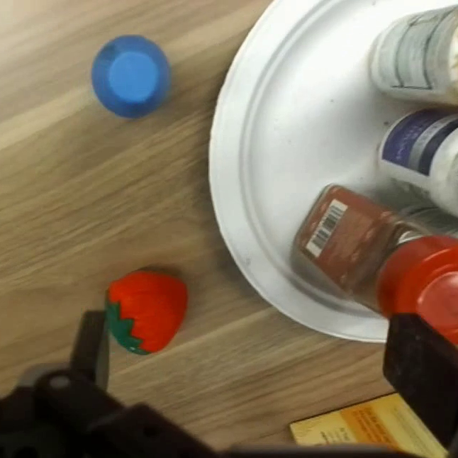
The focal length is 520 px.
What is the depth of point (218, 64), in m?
0.271
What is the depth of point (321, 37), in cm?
26.3
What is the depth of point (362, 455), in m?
0.095
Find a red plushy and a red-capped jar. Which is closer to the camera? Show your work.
Red plushy: at (149, 309), depth ~ 27.5 cm
Red-capped jar: at (439, 287), depth ~ 18.9 cm
Compare the depths: 18.9 < 27.5
Closer: red-capped jar
